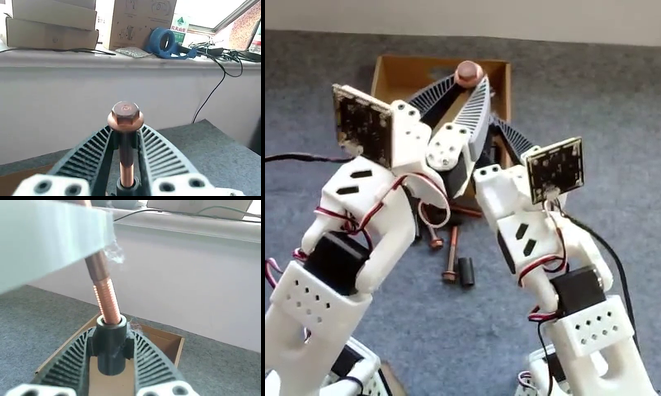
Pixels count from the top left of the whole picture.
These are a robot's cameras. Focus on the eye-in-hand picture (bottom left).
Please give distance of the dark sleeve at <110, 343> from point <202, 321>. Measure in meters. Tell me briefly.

approx 0.379 m

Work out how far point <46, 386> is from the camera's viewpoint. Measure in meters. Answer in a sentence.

It's roughly 0.074 m from the lens.

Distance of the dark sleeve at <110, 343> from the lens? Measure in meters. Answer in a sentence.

It's 0.105 m away.

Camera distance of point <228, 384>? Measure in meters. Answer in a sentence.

Its depth is about 0.349 m.

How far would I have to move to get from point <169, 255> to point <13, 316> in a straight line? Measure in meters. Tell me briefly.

About 0.436 m apart.

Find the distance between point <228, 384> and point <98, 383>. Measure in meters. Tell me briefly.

~0.244 m

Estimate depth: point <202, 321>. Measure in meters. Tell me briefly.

Estimated at 0.439 m.

